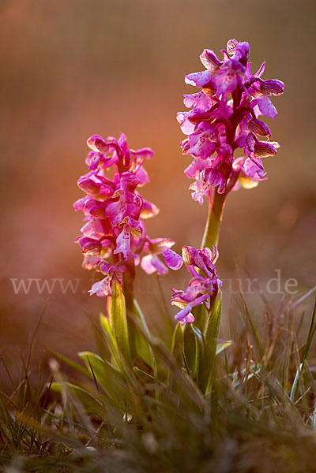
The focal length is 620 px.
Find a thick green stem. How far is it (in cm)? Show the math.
Position in the image: (213, 221)
Endpoints: (208, 247), (220, 194)
Span in pixels = √((220 − 208)² + (247 − 194)²) = 54 px
Actual span ≈ 2.1 cm
Depth = focal length × actual span / span in pixels = 620 × 2.1 / 54 = 24.1 cm
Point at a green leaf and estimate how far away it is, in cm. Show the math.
Position in the image: (209, 347)
Endpoints: (203, 392), (220, 299)
Span in pixels = √((220 − 203)² + (392 − 299)²) = 95 px
Actual span ≈ 3.5 cm
Depth = focal length × actual span / span in pixels = 620 × 3.5 / 95 = 22.8 cm
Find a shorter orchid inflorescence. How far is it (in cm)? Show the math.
Position in the image: (116, 215)
Endpoints: (110, 136), (126, 294)
Span in pixels = √((126 − 110)² + (294 − 136)²) = 159 px
Actual span ≈ 6.2 cm
Depth = focal length × actual span / span in pixels = 620 × 6.2 / 159 = 24.2 cm
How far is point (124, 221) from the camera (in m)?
0.233
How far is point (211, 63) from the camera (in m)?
0.220
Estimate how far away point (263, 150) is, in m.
0.229
